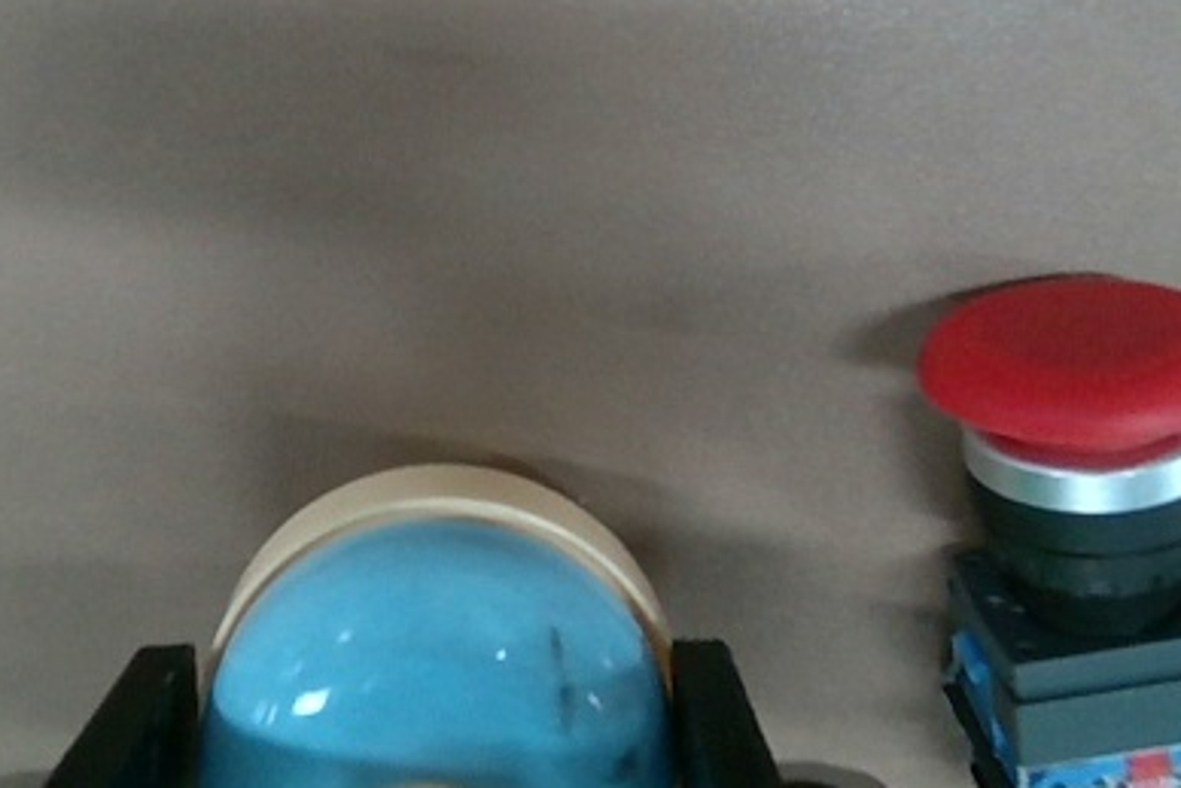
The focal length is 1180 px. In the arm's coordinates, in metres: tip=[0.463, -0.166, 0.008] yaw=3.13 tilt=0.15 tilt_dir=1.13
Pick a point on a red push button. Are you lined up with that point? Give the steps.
Red push button: at (1094, 530)
Spot straight below the gripper: (431, 691)
Error right in the image ≈ 0.080 m
Error up in the image ≈ 0.034 m
Image right, in the arm's axes = (cos(yaw), sin(yaw)) = (cos(3.13), sin(3.13)) = (-1.000, 0.012)
Image up, in the arm's axes = (-sin(yaw), cos(yaw)) = (-0.012, -1.000)
Move = error right × image right + error up × image up = 0.080 × (-1.000, 0.012) + 0.034 × (-0.012, -1.000) = (-0.080, -0.033) m
Target = tip + move = (0.463, -0.166) + (-0.080, -0.033) = (0.383, -0.199) m
Distance to move = √((-0.080)² + (-0.033)²) = 0.087 m
Lined up (within 0.02 m)? 0.087 ≥ 0.02, so no
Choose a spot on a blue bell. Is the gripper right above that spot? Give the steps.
Blue bell: at (433, 749)
Spot straight below the gripper: (431, 691)
Error right in the image ≈ 0.005 m
Error up in the image ≈ 0.015 m, after correcting for the viewing angle (in raw pixels, the point is below the landing spot)
Image right, in the arm's axes = (cos(yaw), sin(yaw)) = (cos(3.13), sin(3.13)) = (-1.000, 0.012)
Image up, in the arm's axes = (-sin(yaw), cos(yaw)) = (-0.012, -1.000)
Move = error right × image right + error up × image up = 0.005 × (-1.000, 0.012) + 0.015 × (-0.012, -1.000) = (-0.005, -0.015) m
Target = tip + move = (0.463, -0.166) + (-0.005, -0.015) = (0.458, -0.181) m
Distance to move = √((-0.005)² + (-0.015)²) = 0.016 m
Lined up (within 0.02 m)? 0.016 < 0.02, so yes
